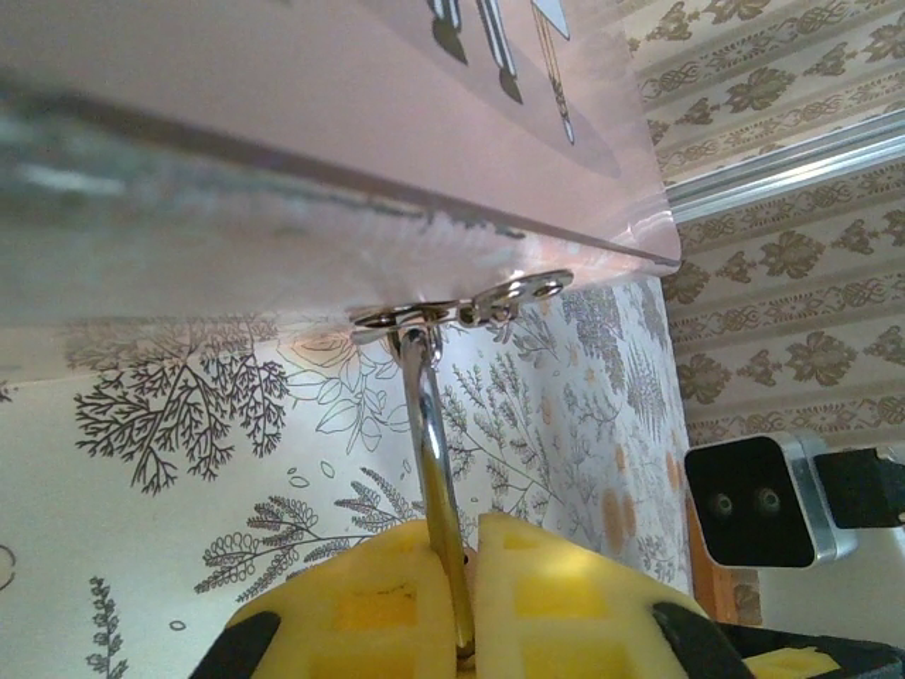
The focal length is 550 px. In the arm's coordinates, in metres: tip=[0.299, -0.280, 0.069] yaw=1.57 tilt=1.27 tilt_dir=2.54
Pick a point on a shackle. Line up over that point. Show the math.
Shackle: pixel (431, 453)
Going straight down, the gripper lands at: (250, 557)
Gap right in the image ≈ -0.026 m (measured in the arm's xy plane; from this camera angle, the point appears right of the landing spot)
Gap up in the image ≈ 0.008 m
Image right, in the arm's axes = (cos(yaw), sin(yaw)) = (cos(1.57), sin(1.57)) = (0.001, 1.000)
Image up, in the arm's axes = (-sin(yaw), cos(yaw)) = (-1.000, 0.001)
Move = gap right × image right + gap up × image up = -0.026 × (0.001, 1.000) + 0.008 × (-1.000, 0.001) = (-0.008, -0.026) m
Goal = tip + move = (0.299, -0.280) + (-0.008, -0.026) = (0.291, -0.306) m
Distance to move = √((-0.008)² + (-0.026)²) = 0.027 m
Lined up to begin with (within 0.02 m)? 0.027 ≥ 0.02, so no
